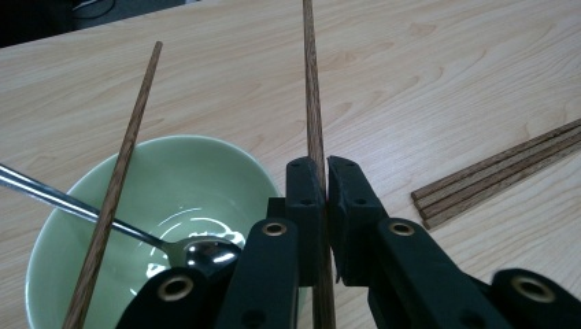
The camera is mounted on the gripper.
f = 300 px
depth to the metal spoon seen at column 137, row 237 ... 17 cm
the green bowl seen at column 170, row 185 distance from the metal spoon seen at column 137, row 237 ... 4 cm
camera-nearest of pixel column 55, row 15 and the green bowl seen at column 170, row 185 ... the green bowl seen at column 170, row 185
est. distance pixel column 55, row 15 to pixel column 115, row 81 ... 124 cm
